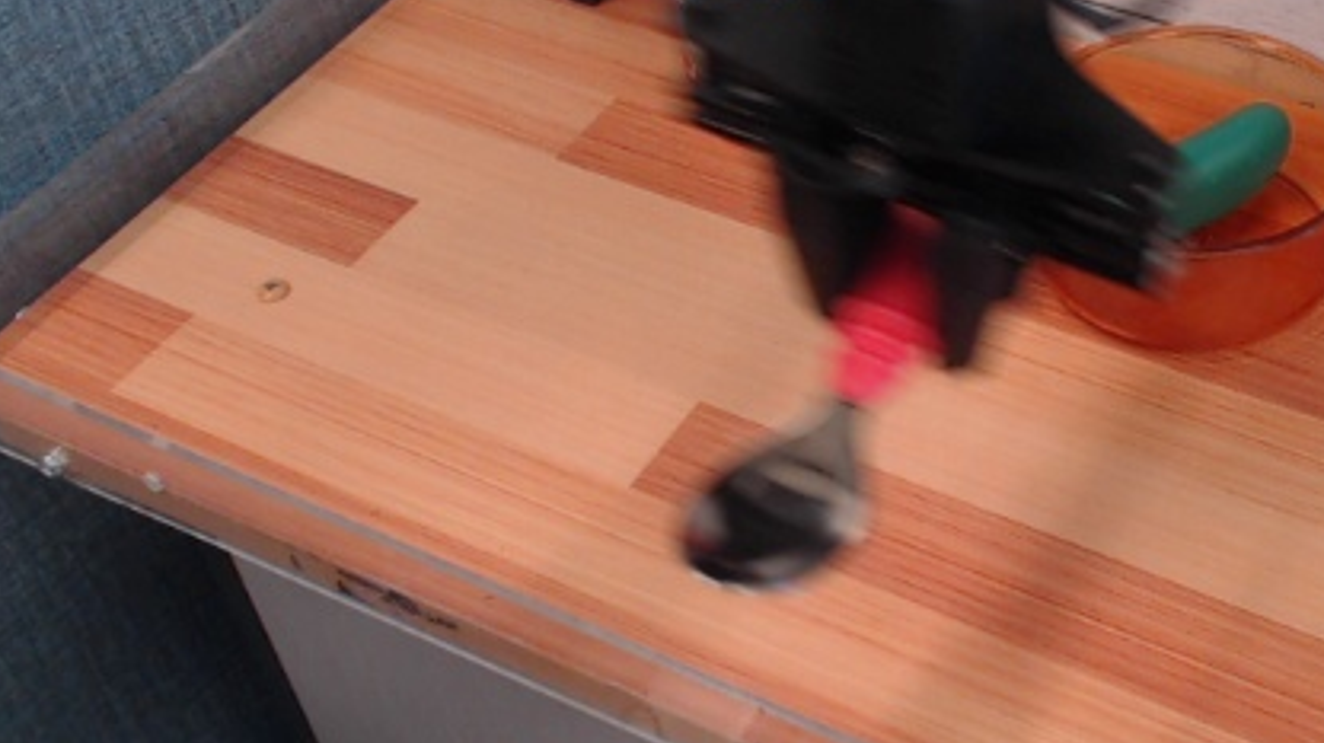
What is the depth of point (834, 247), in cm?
37.4
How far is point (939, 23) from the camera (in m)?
0.319
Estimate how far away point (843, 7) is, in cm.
32.7
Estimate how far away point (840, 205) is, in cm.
37.0
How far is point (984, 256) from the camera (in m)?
0.354
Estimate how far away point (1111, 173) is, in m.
0.335
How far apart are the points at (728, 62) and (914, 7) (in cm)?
6.9
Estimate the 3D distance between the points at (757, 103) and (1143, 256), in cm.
8.1
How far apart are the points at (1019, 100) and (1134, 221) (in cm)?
3.0
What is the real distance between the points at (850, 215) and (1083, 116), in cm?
5.6
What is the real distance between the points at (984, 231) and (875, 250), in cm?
5.3
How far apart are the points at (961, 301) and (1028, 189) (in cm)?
2.8
